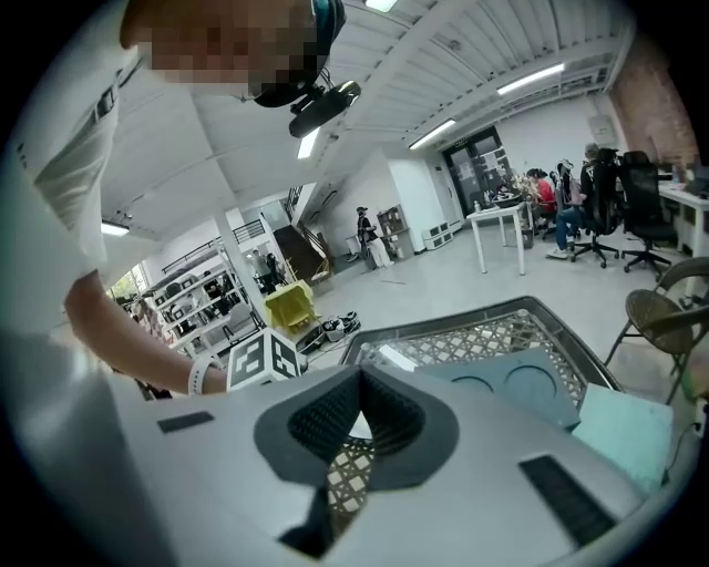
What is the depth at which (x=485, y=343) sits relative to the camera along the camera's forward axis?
35.5 cm

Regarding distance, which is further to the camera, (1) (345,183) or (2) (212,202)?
(1) (345,183)

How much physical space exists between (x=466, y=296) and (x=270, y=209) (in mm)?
7071

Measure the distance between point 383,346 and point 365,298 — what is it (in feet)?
7.42

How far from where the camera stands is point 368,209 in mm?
4813

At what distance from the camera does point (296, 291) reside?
228.8 cm

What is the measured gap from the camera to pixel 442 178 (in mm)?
4501

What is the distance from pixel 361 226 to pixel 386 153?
1969 mm

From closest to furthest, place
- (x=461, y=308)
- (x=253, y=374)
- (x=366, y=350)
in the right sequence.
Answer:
(x=253, y=374), (x=366, y=350), (x=461, y=308)

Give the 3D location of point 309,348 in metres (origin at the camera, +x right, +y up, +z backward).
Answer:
(-0.557, -0.756, -1.794)

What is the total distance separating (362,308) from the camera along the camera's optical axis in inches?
97.20

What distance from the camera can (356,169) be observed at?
14.473 ft

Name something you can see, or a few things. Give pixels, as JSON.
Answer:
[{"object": "teal sheet", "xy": [620, 431]}]

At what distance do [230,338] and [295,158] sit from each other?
3.46 metres

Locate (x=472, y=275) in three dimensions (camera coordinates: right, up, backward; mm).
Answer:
(1572, 94, -2057)

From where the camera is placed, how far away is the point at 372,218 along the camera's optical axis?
484.3cm

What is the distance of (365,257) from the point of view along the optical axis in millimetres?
4466

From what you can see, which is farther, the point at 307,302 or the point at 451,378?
the point at 307,302
